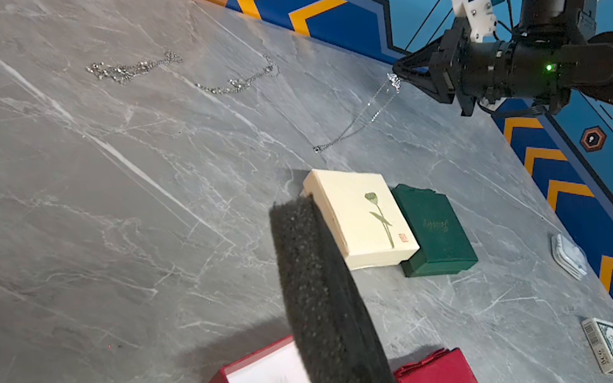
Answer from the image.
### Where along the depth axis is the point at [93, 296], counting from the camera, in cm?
I'd say 28.1 centimeters.

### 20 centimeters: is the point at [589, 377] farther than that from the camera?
yes

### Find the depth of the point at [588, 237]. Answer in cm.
Approximately 70.7 centimeters.

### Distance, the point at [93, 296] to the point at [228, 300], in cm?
Looks like 8.3 centimeters.

